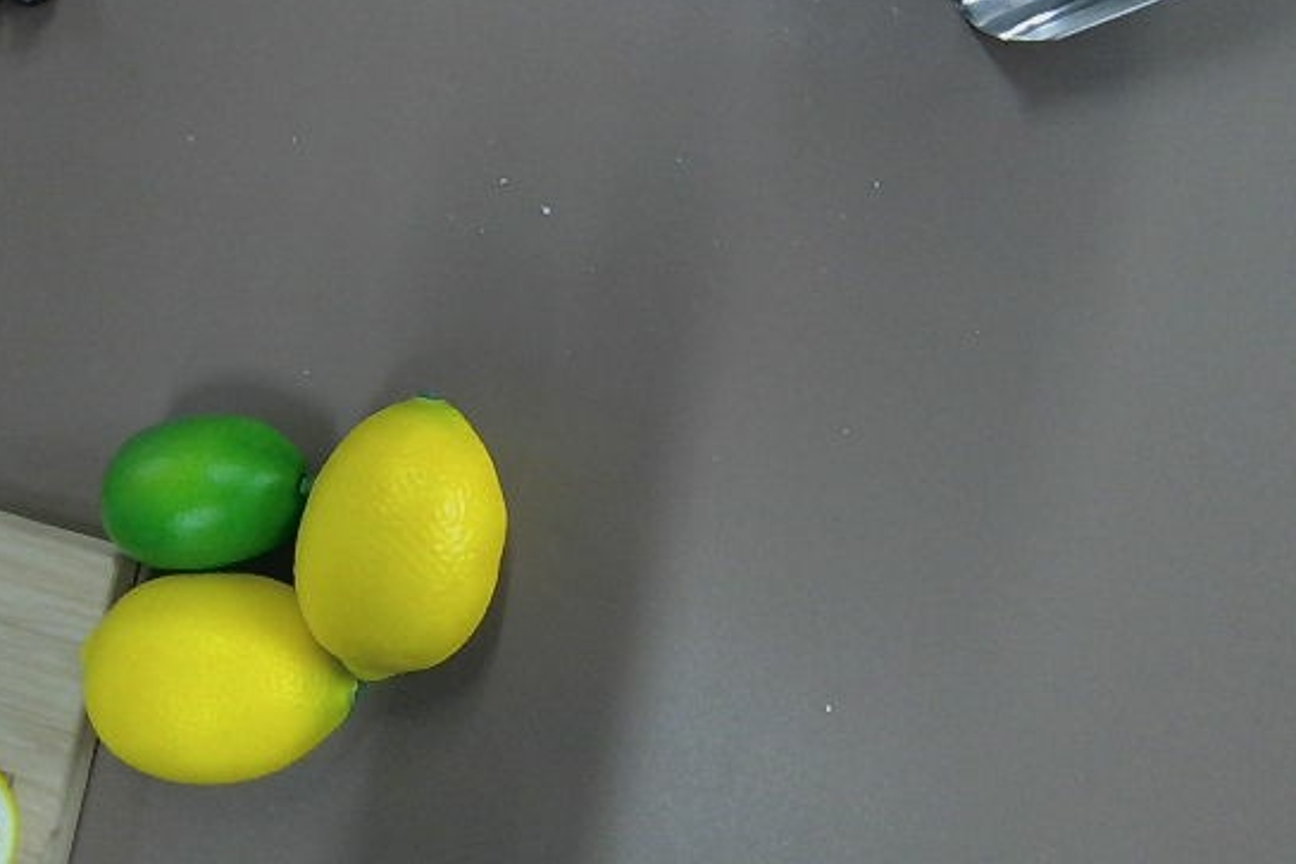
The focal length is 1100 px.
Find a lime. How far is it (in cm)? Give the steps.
Pixel: (203, 489)
Endpoints: (103, 492), (303, 492)
Apparent size = 303 − 103 = 200 px
Real size ≈ 6.4 cm
Depth = focal length × real size / apparent size = 1100 × 6.4 / 200 = 35.2 cm
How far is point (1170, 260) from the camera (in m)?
0.375
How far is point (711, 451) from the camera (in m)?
0.389
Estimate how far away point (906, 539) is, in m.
0.379
